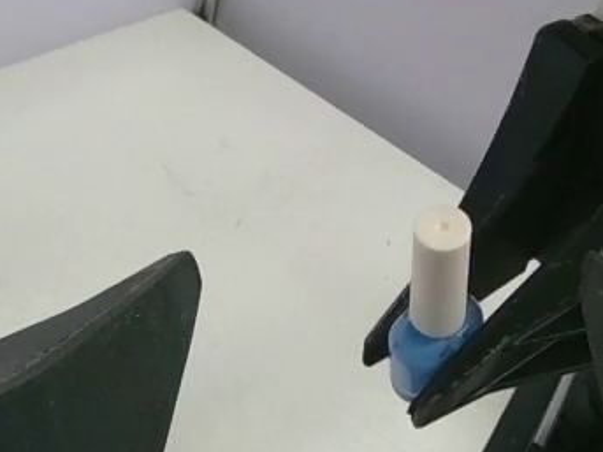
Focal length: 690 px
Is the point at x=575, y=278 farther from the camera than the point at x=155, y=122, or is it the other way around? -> point at x=155, y=122
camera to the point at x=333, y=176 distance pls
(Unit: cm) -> 86.8
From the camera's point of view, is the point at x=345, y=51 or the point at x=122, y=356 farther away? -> point at x=345, y=51
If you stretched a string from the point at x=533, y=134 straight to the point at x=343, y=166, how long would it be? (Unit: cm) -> 68.6
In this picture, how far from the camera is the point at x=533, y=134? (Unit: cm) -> 20.3
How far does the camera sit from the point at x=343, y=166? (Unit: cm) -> 88.7
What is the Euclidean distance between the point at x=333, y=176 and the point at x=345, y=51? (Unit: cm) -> 22.5
